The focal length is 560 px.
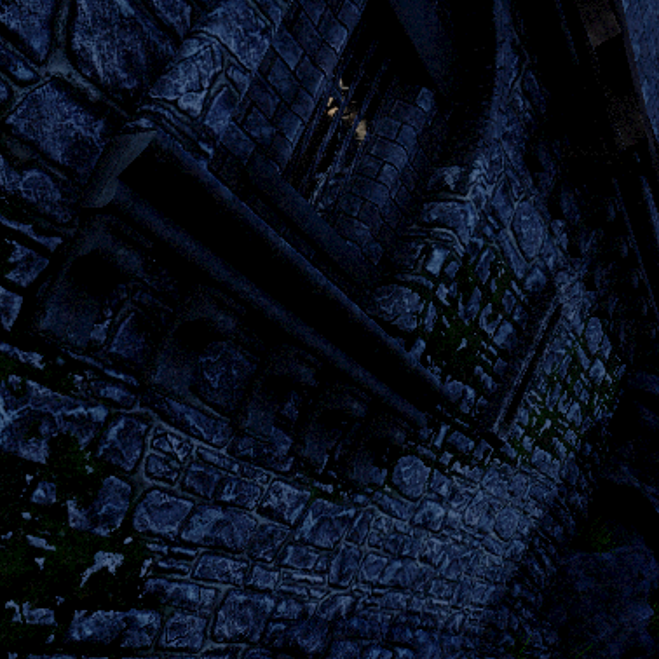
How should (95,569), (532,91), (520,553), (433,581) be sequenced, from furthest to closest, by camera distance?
(520,553) > (433,581) > (532,91) > (95,569)

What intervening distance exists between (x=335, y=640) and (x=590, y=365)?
687 cm

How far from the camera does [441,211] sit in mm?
6455

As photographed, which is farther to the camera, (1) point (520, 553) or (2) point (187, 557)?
(1) point (520, 553)

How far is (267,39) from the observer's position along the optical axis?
4137mm

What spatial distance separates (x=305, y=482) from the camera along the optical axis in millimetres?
5637

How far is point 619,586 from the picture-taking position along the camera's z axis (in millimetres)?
12267

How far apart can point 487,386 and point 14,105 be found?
21.7 feet

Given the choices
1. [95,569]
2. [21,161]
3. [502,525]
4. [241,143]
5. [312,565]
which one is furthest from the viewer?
[502,525]

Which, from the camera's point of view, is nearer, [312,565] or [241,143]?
[241,143]

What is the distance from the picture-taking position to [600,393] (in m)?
11.4

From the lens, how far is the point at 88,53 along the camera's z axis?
11.2 ft

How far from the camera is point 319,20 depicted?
17.1 ft

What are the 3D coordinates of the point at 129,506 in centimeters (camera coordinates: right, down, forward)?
(-159, 141, 413)

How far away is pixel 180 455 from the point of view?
14.5 ft

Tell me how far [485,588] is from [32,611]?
809cm

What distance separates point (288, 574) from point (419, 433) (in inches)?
94.6

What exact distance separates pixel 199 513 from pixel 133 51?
3.53 m

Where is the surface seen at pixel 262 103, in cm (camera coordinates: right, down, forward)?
(-60, -185, 490)

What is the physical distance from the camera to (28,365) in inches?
134

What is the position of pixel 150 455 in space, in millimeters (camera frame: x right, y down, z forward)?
(-1427, 1010, 4200)

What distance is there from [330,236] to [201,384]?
6.79ft

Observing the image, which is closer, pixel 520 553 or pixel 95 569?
pixel 95 569
